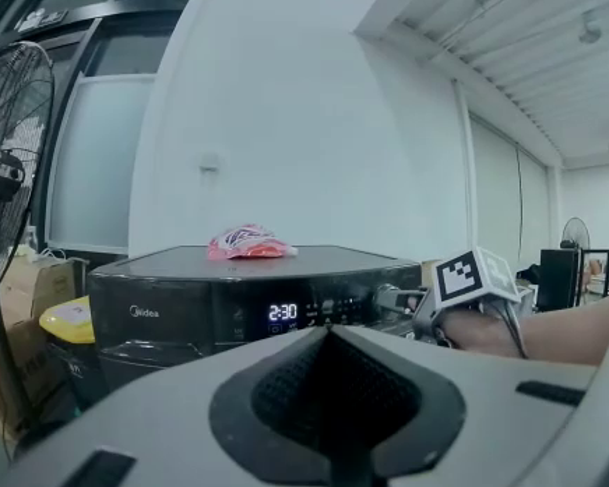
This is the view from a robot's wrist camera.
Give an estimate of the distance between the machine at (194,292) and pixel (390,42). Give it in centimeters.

About 197.2 centimeters.

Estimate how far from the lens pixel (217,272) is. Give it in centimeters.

Approximately 31.4 centimeters.

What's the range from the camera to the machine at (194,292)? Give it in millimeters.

Somewhere near 267 millimeters.

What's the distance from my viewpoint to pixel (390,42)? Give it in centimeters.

110.9 centimeters.

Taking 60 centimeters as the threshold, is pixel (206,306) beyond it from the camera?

No

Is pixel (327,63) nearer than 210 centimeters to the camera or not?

Yes

